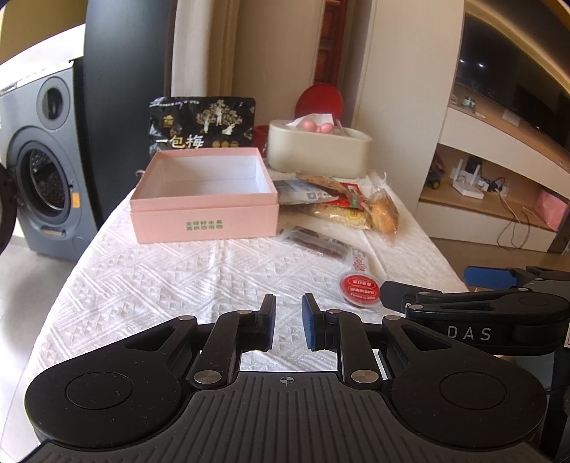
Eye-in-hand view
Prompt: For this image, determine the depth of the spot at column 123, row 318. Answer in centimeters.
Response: Approx. 23.4 cm.

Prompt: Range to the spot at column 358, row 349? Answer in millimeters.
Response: Approx. 72 mm.

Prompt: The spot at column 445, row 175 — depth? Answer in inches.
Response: Approx. 57.9 in.

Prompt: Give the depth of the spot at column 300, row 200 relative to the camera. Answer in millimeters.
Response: Approx. 385 mm.

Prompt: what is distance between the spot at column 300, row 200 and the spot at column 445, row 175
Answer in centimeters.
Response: Approx. 151.8 cm.

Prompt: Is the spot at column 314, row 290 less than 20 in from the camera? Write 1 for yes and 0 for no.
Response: 1

